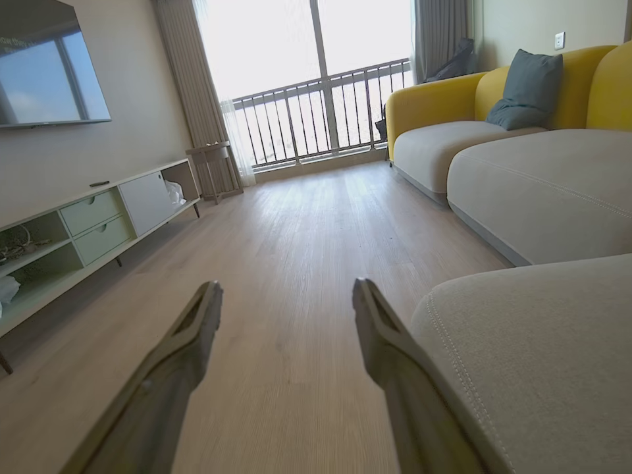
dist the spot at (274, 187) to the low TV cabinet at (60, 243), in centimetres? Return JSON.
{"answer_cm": 197.1}

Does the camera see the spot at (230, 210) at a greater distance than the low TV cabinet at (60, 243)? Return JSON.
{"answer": true}

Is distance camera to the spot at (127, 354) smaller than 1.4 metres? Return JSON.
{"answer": true}

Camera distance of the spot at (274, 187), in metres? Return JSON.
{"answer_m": 3.046}

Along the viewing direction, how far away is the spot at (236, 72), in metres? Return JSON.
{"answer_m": 3.293}

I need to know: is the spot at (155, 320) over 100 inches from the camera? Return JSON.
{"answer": false}

